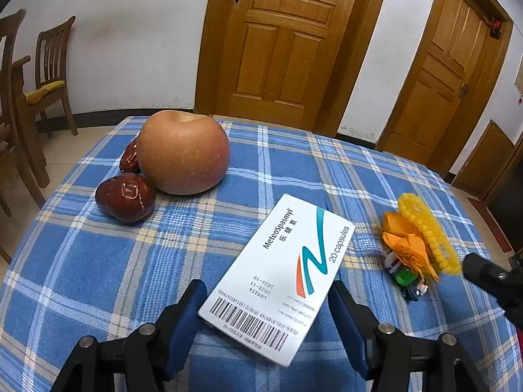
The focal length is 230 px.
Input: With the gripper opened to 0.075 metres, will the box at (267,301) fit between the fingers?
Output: yes
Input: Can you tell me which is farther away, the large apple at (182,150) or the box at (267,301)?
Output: the large apple
